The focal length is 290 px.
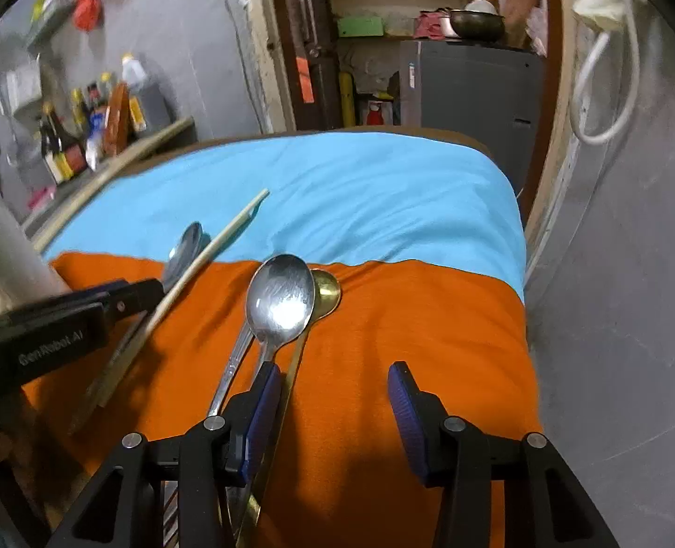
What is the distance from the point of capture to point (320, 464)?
0.095 meters

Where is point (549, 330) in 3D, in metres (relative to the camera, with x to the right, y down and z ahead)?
(0.706, 0.173, 0.749)

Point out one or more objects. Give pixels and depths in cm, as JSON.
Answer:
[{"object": "fork handle", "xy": [235, 361], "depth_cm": 13.0}, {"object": "silver spoon", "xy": [282, 300], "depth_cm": 14.3}, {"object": "gold spoon", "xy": [326, 286], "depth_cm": 15.4}]

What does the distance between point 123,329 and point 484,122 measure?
1.099 metres

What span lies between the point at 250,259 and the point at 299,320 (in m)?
0.063

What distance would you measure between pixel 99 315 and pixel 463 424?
14.9cm

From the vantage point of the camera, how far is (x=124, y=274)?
18.4 cm

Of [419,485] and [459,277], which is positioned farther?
[459,277]

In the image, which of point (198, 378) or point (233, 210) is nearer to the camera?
point (198, 378)

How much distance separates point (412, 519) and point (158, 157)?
45.8 cm

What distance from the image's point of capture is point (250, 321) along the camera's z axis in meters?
0.142

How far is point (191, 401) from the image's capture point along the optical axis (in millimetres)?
115

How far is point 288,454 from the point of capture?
0.099 meters

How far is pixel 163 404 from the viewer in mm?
113

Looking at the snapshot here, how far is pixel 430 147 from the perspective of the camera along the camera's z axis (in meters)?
0.229

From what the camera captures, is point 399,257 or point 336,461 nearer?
point 336,461

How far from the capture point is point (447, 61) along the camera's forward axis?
2.229 ft

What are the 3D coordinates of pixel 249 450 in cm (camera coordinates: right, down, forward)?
(-2.3, 4.6, 6.3)
